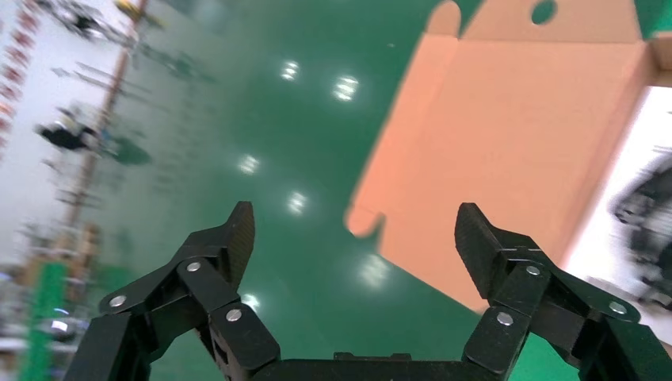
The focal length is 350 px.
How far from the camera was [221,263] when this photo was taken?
0.397ft

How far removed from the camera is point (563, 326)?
4.08 inches

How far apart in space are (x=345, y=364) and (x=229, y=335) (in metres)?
0.029

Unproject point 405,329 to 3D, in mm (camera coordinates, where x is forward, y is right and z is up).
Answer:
(384, 76, -150)

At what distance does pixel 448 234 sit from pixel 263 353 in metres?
0.321

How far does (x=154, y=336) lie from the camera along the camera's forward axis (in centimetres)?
10.2

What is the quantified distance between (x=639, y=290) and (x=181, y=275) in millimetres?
328

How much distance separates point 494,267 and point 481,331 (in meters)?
0.048

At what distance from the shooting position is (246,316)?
0.089 metres

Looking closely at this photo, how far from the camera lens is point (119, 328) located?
85 mm

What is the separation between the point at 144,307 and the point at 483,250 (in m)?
0.118

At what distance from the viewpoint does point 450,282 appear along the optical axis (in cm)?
35.9

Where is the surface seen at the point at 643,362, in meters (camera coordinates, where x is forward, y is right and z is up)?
(0.079, 0.071, -0.039)

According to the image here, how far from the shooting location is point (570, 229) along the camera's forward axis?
0.305 m

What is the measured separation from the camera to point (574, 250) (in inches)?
11.87

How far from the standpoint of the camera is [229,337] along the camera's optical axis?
0.268 feet

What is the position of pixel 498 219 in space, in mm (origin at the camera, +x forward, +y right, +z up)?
(338, 159, -24)
